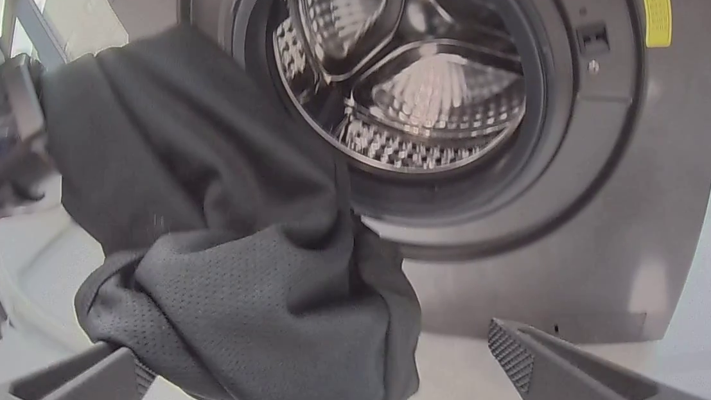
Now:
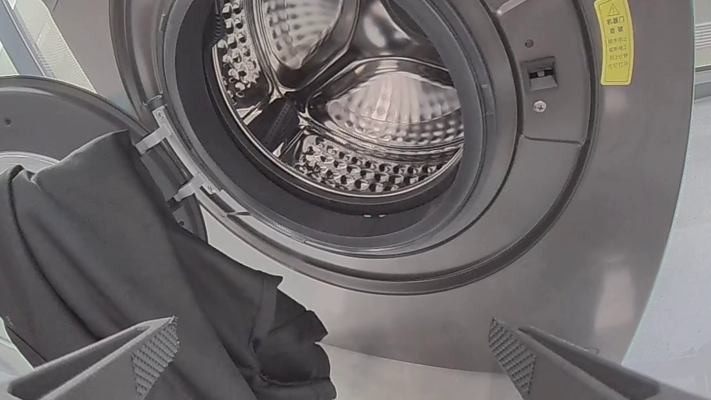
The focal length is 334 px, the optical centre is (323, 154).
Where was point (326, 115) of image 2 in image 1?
[371, 101]
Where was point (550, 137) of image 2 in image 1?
[602, 96]
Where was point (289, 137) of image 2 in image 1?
[336, 122]
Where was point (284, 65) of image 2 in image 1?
[328, 55]
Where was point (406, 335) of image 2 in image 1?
[460, 309]
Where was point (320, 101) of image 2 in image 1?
[366, 88]
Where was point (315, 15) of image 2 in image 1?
[355, 6]
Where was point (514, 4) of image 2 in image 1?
out of view
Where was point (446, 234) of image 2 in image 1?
[505, 198]
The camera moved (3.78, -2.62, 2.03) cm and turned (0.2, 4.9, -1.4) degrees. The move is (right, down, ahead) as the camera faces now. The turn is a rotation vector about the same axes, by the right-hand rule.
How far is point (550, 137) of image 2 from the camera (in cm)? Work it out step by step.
Match in image 1: (602, 96)
Lens distortion: too large to triangulate
Depth ≈ 20.0 cm
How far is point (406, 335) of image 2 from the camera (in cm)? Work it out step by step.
Match in image 1: (460, 309)
Lens distortion: too large to triangulate
Depth ≈ 43.7 cm
